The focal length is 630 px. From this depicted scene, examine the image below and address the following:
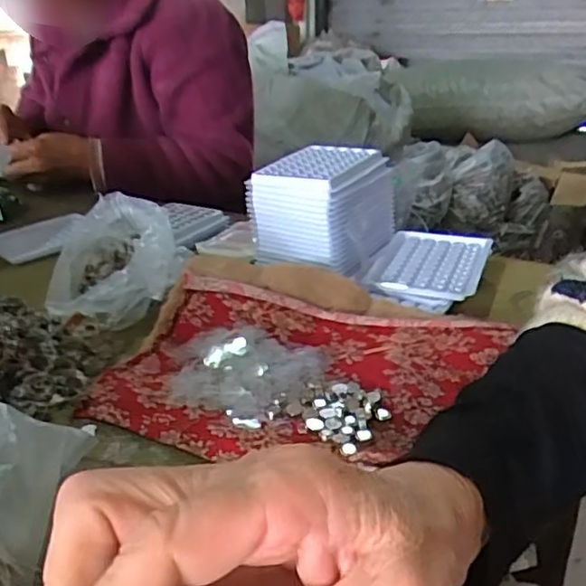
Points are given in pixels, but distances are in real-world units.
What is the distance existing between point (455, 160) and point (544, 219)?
30.9 cm

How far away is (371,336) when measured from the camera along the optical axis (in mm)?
501

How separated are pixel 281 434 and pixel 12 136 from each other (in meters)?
0.769

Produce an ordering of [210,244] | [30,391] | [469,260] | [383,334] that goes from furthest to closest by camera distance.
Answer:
[210,244]
[469,260]
[383,334]
[30,391]

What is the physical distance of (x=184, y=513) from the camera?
0.499 ft

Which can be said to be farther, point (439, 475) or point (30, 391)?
point (30, 391)

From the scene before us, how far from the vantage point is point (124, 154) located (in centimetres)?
95.7

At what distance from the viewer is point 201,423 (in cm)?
41.3

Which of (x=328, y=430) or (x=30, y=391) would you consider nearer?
(x=328, y=430)

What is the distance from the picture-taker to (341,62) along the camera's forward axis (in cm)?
209.5

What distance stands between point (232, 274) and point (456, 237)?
0.807ft

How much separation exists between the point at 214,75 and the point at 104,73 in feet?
0.716

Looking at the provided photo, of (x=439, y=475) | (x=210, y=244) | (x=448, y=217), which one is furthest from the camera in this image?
(x=448, y=217)

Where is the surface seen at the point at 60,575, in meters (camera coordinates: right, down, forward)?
(-0.058, 0.070, 0.156)

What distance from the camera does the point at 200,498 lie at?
158 mm

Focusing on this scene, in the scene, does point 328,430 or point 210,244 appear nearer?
point 328,430

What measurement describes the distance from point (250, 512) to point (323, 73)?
2109mm

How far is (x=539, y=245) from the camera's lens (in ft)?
5.867

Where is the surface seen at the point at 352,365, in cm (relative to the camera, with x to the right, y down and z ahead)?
(4.5, 5.5, 47.3)

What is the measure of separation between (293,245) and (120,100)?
0.689 meters

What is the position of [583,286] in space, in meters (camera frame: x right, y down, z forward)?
(0.152, -0.004, 0.326)

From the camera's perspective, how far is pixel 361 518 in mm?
167

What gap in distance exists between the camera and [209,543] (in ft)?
0.488
